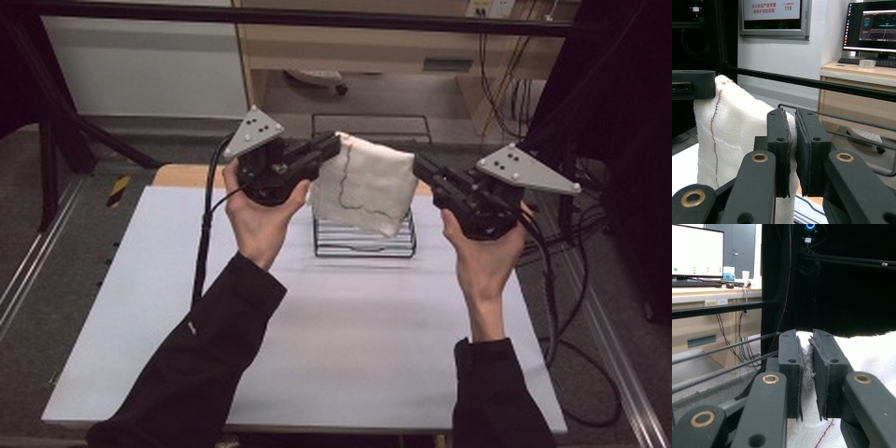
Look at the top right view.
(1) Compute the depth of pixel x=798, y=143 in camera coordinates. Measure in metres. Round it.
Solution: 0.09 m
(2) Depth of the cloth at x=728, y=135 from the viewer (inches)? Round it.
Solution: 7 in
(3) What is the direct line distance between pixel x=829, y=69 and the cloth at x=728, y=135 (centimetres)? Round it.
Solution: 134 cm
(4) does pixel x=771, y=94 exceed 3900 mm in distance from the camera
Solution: No
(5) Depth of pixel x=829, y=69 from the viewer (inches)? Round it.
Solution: 56 in
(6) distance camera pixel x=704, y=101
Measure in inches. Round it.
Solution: 7 in
